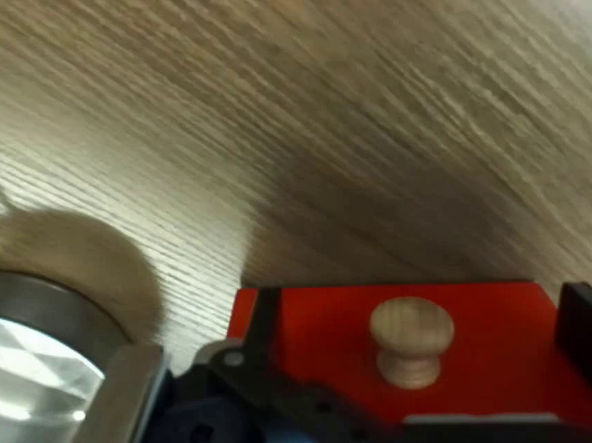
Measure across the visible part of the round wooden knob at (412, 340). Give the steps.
True span ≈ 2.9 cm
Opposite edges: (412, 296), (412, 390)
Span in the image = 390 - 296 = 94 px
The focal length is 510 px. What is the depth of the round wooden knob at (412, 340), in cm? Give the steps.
Depth = focal length * true span / span in the image = 510 * 2.9 / 94 = 15.7 cm
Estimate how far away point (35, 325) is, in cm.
17.4
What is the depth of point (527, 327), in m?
0.17
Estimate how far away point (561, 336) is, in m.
0.16
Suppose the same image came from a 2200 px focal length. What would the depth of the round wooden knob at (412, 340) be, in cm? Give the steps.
Depth = focal length * true span / span in the image = 2200 * 2.9 / 94 = 67.9 cm
